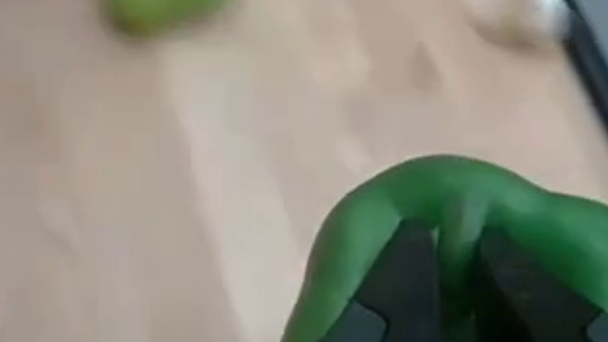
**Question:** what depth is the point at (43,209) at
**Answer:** I'd estimate 0.407 m.

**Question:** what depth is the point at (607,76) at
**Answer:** I'd estimate 0.455 m.

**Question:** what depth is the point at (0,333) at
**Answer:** I'd estimate 0.381 m.

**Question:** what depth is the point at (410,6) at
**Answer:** I'd estimate 0.482 m.

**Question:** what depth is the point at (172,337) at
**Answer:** I'd estimate 0.385 m.

